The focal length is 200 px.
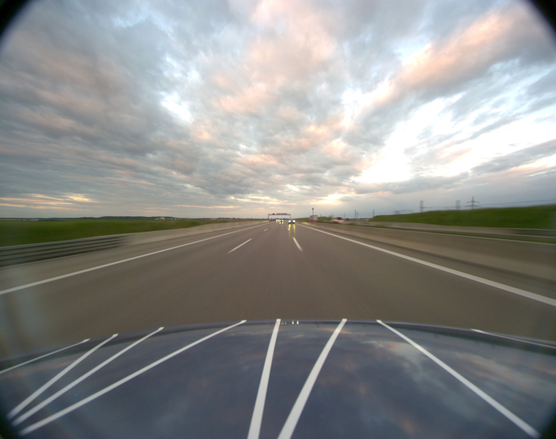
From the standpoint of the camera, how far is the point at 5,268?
7.10 metres

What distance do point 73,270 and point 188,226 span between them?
19117 mm

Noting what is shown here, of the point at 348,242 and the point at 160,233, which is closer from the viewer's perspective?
the point at 348,242

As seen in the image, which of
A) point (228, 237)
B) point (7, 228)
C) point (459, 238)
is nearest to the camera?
point (459, 238)

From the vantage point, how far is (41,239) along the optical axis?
10259 millimetres

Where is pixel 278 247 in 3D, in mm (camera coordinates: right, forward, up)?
(-10, 11383, -1516)

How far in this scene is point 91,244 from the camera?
10293mm

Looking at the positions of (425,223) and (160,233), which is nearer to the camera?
(160,233)

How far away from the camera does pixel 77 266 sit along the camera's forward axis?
7.79 metres

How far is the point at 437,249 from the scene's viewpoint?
730 cm

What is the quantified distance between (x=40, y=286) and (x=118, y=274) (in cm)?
170

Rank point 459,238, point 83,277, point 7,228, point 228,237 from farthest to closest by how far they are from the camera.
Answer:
point 228,237
point 7,228
point 459,238
point 83,277

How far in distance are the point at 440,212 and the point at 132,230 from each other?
159 feet

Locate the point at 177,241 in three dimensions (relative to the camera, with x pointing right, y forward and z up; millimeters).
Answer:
(-8620, 16503, -1670)

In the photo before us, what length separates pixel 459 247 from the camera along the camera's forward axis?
643cm

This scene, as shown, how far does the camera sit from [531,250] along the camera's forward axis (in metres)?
4.56

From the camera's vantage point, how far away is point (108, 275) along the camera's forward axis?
630 centimetres

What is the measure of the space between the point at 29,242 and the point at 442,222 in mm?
47585

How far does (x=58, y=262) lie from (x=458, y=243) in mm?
15817

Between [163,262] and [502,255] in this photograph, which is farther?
[163,262]

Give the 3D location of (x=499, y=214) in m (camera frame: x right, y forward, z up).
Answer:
(30.04, 26.60, 0.99)

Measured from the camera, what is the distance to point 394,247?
9736 millimetres

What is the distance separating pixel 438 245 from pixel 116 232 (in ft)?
66.8
